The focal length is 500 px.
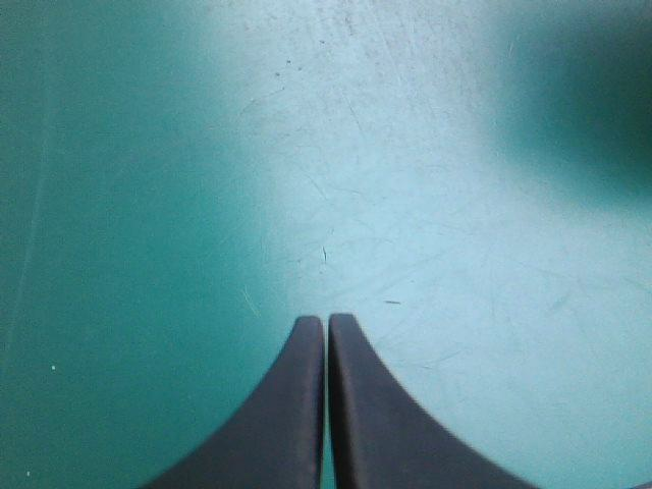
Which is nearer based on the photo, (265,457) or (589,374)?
(265,457)

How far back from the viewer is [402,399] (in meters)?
0.081

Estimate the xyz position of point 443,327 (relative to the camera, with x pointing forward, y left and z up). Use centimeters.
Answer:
(29.7, -7.1, -6.4)

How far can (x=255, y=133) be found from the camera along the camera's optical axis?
1.126 ft

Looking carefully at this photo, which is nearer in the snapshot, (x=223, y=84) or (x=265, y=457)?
(x=265, y=457)

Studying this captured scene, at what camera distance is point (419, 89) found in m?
0.354

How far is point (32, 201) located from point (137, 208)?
68 millimetres

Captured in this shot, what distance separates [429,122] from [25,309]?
0.280 meters

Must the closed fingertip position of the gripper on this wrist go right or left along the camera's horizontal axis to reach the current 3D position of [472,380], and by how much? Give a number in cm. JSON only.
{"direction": "right", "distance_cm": 8.3}

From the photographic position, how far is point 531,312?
0.299 m

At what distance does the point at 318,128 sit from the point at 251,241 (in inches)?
3.60

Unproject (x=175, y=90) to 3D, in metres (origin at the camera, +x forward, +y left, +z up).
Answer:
(0.356, 0.103, 0.091)

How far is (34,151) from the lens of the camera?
341mm

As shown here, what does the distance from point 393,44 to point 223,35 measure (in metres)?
0.125

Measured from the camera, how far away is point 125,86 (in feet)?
1.173

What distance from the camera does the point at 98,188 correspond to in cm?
33.0

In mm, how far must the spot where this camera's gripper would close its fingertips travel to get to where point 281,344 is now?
181

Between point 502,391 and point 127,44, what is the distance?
34.1 centimetres

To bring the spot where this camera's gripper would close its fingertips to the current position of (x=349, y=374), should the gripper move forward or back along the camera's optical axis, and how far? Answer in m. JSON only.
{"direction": "back", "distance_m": 0.032}

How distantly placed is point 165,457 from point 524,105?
314 millimetres

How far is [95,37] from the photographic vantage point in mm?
373

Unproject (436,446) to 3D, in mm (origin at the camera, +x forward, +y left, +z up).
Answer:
(67, -15, -30)

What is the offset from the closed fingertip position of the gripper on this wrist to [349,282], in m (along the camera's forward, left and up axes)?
(0.186, -0.015, -0.007)

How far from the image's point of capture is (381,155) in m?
0.337

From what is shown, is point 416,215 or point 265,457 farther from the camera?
point 416,215
